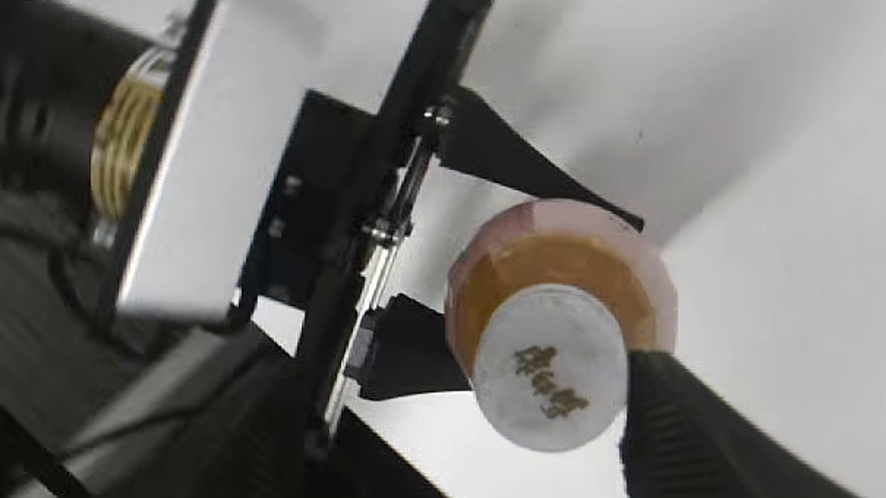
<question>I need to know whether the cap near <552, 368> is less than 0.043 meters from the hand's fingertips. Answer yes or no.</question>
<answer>Yes.</answer>
